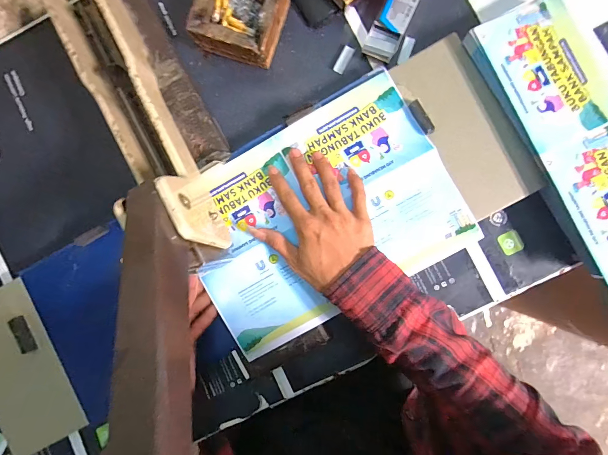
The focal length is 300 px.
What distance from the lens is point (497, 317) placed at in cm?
110.5

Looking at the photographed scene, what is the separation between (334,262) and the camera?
0.306 metres

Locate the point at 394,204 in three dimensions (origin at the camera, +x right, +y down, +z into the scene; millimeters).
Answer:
(103, -27, 348)

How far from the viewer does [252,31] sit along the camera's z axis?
1.204ft

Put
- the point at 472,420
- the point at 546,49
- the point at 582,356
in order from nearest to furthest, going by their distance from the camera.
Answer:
the point at 472,420 → the point at 546,49 → the point at 582,356

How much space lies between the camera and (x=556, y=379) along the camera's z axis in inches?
42.36

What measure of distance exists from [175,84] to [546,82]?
0.423 meters

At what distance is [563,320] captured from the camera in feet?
2.410

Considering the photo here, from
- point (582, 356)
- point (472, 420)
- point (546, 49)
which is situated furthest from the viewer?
point (582, 356)

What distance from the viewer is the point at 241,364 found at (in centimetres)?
35.9

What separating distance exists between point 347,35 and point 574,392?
1.406m

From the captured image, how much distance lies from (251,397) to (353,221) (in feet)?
0.824

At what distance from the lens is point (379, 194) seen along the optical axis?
13.73 inches

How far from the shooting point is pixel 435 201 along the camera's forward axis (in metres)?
0.343

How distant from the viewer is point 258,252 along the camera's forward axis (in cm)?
35.4

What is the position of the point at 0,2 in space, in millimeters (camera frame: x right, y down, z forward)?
(-400, -297, 401)

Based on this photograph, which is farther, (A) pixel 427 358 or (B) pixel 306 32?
(B) pixel 306 32

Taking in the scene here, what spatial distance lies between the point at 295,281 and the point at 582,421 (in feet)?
4.463

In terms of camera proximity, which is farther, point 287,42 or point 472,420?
point 287,42

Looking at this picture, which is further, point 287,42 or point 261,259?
point 287,42

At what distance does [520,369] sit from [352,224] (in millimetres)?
1163

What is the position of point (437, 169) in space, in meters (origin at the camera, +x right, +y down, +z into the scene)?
(0.149, -0.065, 0.339)

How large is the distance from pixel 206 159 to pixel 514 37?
1.210ft
